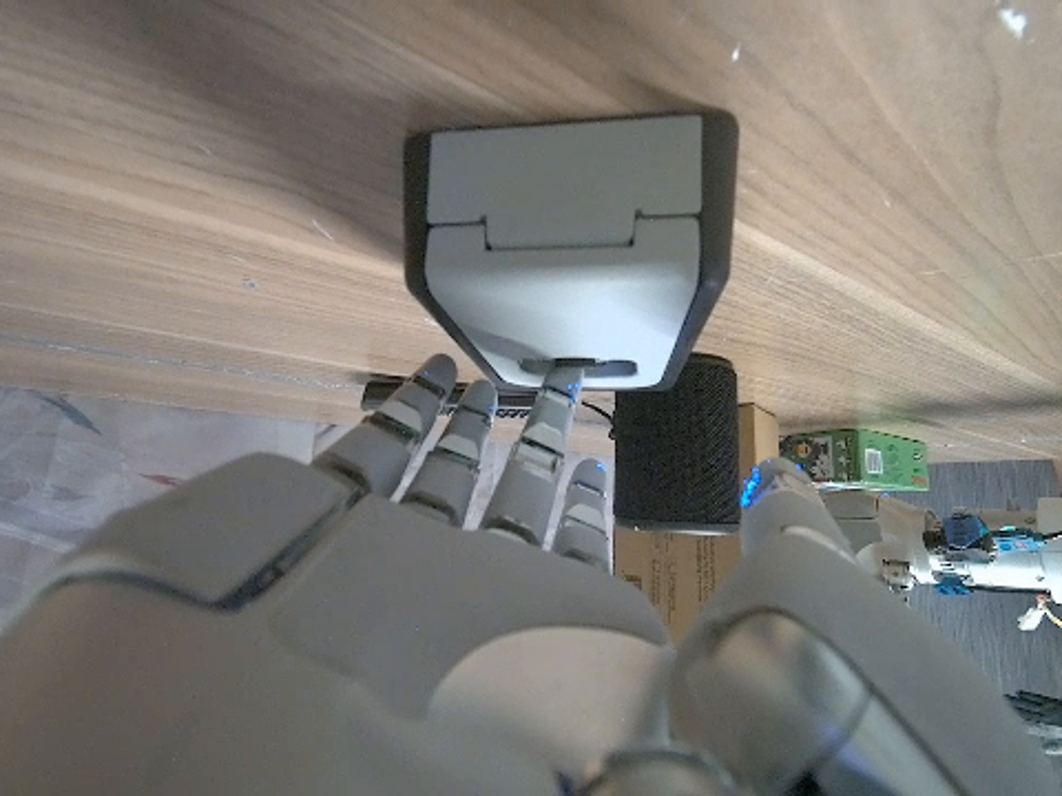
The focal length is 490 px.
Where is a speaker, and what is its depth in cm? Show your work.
Pixel: (675, 423)
Edges: (616, 443), (737, 443)
Size in the image = 737 − 616 = 121 px
Actual size ≈ 7.4 cm
Distance = focal length × actual size ÷ size in the image = 490 × 7.4 ÷ 121 = 30.0 cm
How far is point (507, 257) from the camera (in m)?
0.123
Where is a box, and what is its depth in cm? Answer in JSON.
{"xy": [848, 456], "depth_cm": 53.6}
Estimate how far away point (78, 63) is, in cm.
11.6
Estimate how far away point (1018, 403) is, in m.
0.392
